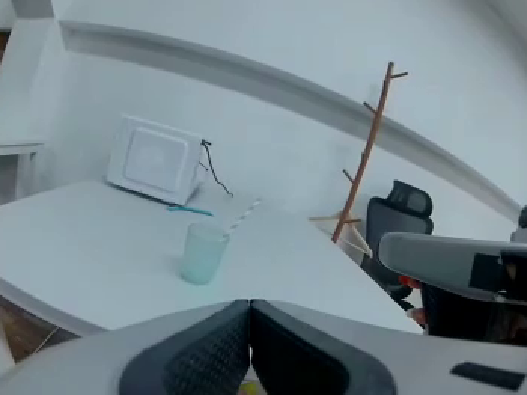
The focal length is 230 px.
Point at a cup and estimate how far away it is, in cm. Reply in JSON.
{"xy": [205, 246], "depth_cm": 36.7}
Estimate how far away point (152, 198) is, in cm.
76.2
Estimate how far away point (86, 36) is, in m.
1.122
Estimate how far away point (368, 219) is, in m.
1.250
